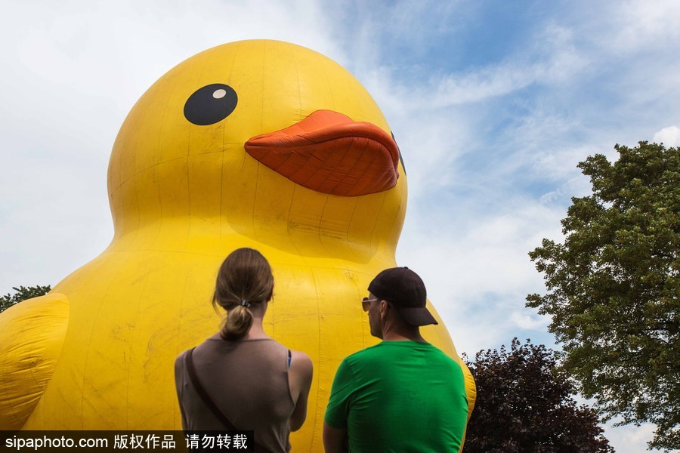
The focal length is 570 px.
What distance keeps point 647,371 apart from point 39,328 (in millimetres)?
10844

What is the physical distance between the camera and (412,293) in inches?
82.2

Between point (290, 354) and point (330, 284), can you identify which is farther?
point (330, 284)

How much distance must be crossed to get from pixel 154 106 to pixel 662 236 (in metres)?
9.64

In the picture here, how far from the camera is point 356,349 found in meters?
4.52

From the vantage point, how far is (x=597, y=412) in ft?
39.8

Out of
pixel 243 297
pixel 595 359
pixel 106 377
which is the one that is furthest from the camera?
pixel 595 359

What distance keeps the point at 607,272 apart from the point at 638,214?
1.39 m

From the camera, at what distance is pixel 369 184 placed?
5148 mm

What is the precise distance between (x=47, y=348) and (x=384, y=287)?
3166 millimetres

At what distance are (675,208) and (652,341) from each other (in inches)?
110

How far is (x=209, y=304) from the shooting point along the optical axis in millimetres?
4289

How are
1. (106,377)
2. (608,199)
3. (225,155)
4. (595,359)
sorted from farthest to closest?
1. (608,199)
2. (595,359)
3. (225,155)
4. (106,377)

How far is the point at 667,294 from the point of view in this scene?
10430 millimetres

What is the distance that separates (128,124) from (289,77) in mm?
1722

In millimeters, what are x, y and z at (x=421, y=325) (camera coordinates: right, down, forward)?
(299, 363, 2084)

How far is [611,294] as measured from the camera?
39.6 feet

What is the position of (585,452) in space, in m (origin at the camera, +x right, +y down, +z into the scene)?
(5.03, 4.64, 11.62)

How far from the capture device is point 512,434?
1198 cm

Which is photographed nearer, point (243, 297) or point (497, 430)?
point (243, 297)

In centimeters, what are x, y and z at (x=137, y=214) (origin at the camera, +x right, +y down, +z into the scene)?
(-192, -11, 538)

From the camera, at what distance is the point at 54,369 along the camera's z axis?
4160 mm

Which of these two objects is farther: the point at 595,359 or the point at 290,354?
the point at 595,359
